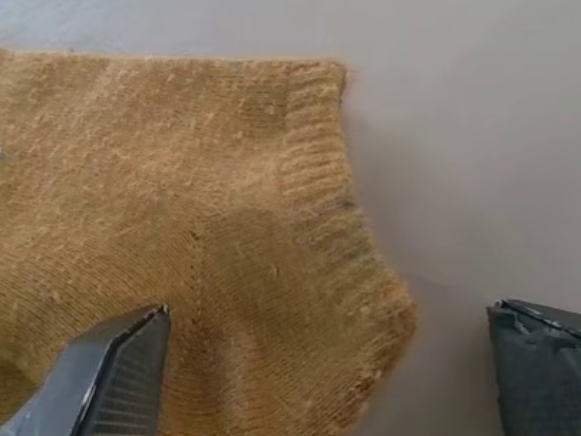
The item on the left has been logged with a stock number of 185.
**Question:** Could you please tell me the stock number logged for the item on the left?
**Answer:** 185

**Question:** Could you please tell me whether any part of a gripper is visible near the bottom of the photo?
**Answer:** Yes, it is.

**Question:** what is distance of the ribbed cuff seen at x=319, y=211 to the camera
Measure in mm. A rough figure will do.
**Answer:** 107

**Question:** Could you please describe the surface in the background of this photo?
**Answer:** It is a plain, smooth, light gray surface.

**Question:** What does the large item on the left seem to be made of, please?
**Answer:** It seems to be made of a soft knitted fabric.

